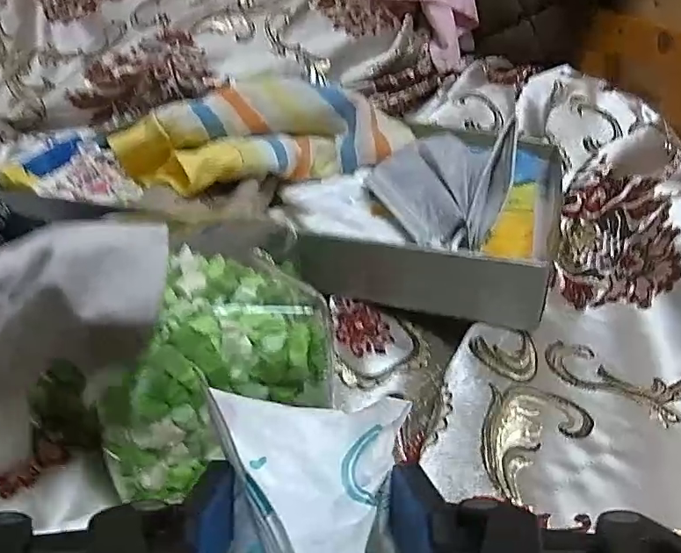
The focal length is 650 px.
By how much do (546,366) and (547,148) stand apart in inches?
10.13

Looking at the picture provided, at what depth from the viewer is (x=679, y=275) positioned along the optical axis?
0.320 meters

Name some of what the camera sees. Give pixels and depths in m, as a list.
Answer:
- grey cloth (68, 283): 0.168 m

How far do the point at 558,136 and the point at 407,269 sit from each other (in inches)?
11.82

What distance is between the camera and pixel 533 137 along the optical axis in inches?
23.30

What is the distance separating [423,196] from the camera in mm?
353

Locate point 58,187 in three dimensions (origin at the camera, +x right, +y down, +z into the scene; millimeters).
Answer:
(-188, -62, 407)

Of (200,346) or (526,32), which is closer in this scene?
(200,346)

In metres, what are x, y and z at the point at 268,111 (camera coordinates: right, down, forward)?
(-0.044, -0.102, 0.393)

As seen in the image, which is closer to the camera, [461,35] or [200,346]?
[200,346]

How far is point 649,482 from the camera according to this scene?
0.747ft

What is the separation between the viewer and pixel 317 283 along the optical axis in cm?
32.6

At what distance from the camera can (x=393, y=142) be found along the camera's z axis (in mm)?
406

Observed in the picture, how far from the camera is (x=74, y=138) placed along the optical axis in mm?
470

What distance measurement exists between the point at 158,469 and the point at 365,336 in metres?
0.125

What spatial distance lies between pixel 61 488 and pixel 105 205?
0.569ft

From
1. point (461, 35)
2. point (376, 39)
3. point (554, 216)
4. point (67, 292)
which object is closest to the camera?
point (67, 292)

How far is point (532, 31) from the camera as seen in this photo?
77.4cm
